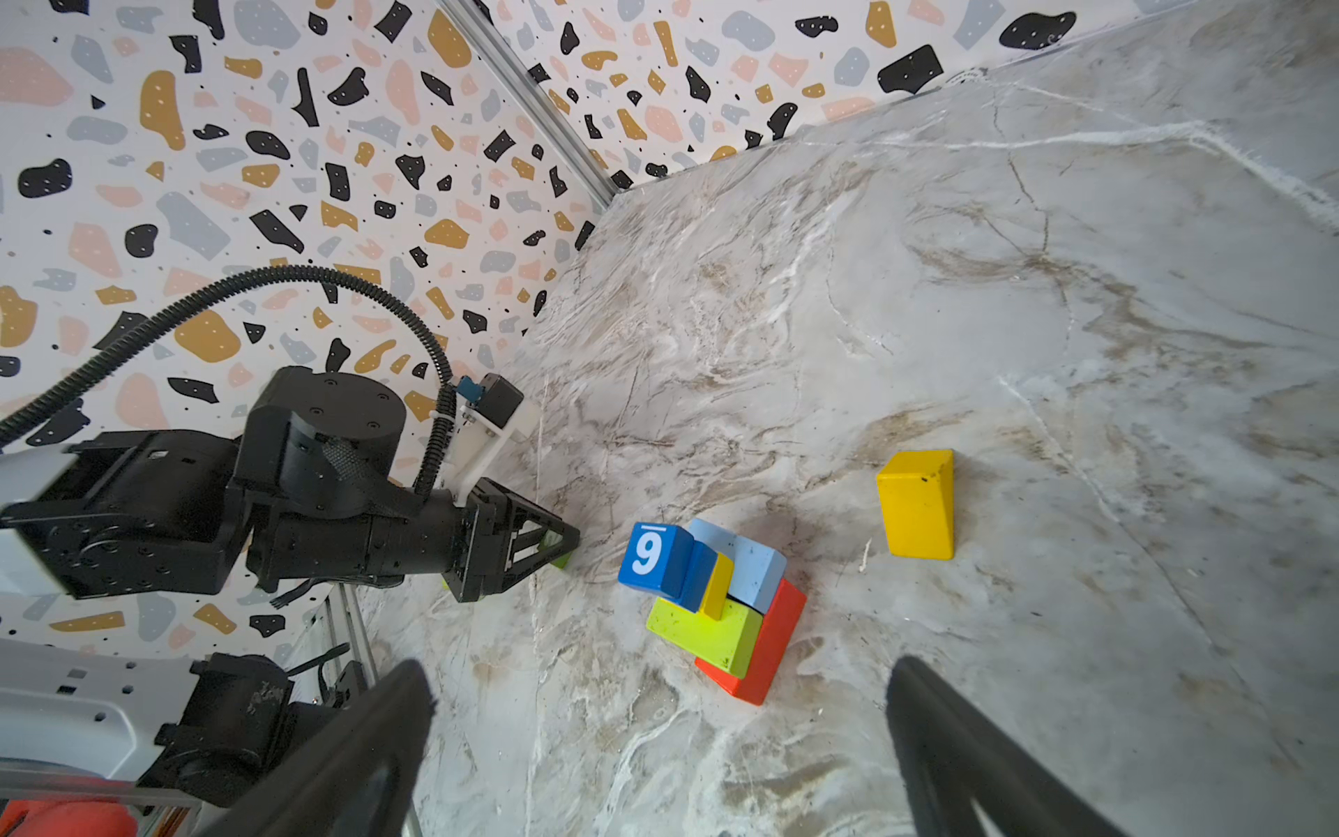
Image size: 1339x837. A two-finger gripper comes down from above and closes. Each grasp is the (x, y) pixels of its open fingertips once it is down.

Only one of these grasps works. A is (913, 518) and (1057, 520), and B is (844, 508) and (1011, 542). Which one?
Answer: B

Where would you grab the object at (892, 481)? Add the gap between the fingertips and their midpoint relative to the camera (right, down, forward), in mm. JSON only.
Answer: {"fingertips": [[868, 495], [979, 497]], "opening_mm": 52, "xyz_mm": [137, 40, 246]}

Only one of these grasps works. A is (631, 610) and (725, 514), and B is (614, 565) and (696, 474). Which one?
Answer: A

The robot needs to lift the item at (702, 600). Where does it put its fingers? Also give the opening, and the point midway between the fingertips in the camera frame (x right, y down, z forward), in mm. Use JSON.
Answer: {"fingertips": [[653, 661], [719, 502]], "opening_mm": 82, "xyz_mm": [15, 79, 244]}

